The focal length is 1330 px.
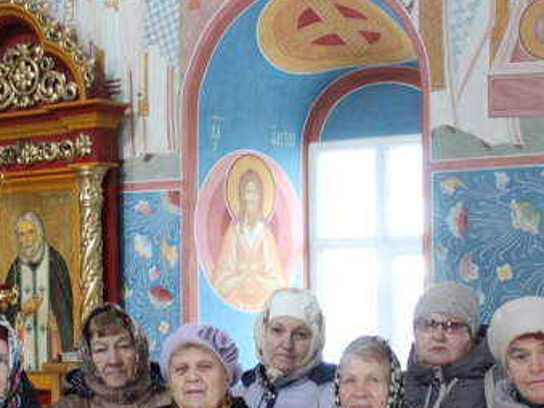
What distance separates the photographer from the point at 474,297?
14.2 ft

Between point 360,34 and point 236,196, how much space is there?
136 cm

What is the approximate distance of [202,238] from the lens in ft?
28.3

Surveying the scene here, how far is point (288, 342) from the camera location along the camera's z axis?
4.45 m

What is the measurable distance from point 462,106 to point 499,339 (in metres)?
4.10

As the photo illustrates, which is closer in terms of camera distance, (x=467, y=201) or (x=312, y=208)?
(x=467, y=201)

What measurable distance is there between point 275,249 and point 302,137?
996mm

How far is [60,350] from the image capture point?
8713mm

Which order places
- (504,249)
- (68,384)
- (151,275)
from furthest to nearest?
(151,275) > (504,249) > (68,384)

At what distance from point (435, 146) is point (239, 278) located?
196 cm

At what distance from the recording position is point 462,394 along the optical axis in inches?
163

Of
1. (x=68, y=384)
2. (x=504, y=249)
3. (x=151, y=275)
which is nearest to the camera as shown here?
(x=68, y=384)

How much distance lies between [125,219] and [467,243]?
2433 millimetres

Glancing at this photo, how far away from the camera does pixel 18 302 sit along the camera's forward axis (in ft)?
29.2

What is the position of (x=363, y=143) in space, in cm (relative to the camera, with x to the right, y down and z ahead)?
(67, -45, 1000)

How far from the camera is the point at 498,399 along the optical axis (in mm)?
3587

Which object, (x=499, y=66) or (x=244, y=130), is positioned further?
(x=244, y=130)

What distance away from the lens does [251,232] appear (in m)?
9.17

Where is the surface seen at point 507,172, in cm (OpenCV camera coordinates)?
(128, -17, 741)

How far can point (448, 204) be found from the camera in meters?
7.56

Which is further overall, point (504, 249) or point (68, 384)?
point (504, 249)

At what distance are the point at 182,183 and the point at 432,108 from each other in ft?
5.88

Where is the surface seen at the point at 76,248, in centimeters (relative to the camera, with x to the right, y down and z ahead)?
(-129, 29, 867)
